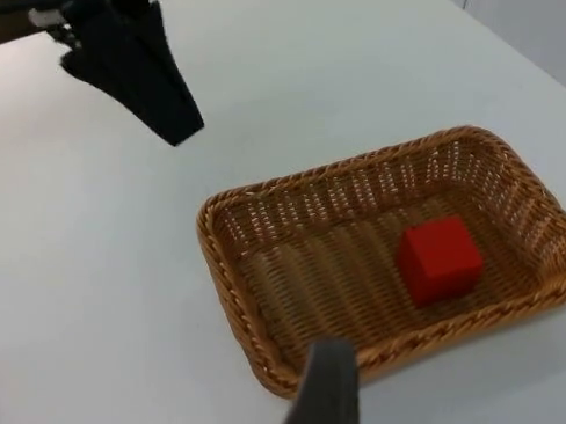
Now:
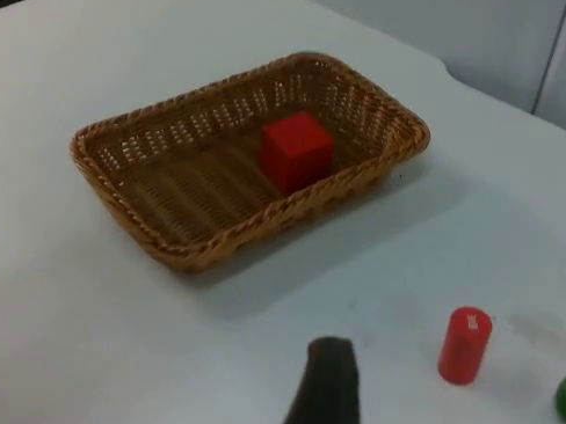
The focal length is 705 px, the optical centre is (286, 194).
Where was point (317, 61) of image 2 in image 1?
[481, 142]
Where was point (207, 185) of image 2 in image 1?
[332, 273]
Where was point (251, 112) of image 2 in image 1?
[395, 188]
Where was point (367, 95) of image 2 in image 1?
[533, 199]
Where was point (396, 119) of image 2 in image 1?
[562, 239]
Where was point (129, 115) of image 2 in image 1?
[264, 184]
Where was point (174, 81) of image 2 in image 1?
[319, 121]
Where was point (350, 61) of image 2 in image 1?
[521, 124]
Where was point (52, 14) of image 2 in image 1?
[207, 13]
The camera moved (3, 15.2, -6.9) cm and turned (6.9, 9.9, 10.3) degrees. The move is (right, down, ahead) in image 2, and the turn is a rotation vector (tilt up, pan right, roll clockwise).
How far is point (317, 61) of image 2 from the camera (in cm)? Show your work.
Match in image 1: (481, 142)
Lens distortion: small
Without the rotation = (481, 142) rotated by (-6.9, -9.9, -10.3) degrees = (350, 205)
Parallax in y = 205 - 61 = 144 px
Pixels from centre = 205 - 194 = 11 px
Depth = (focal length × move down - pixels from centre × move ahead) / parallax = (705 × 15.2 - 11 × (-6.9)) / 144 = (10716 - (-75.9)) / 144 = 10791.9 / 144 = 74.9 cm
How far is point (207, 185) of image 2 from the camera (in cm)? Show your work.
Match in image 1: (332, 273)
Lens distortion: small
Without the rotation = (332, 273) rotated by (-6.9, -9.9, -10.3) degrees = (232, 362)
Parallax in y = 362 - 185 = 177 px
Pixels from centre = 362 - 194 = 168 px
Depth = (focal length × move down - pixels from centre × move ahead) / parallax = (705 × 15.2 - 168 × (-6.9)) / 177 = (10716 - (-1159.2)) / 177 = 11875.2 / 177 = 67.1 cm
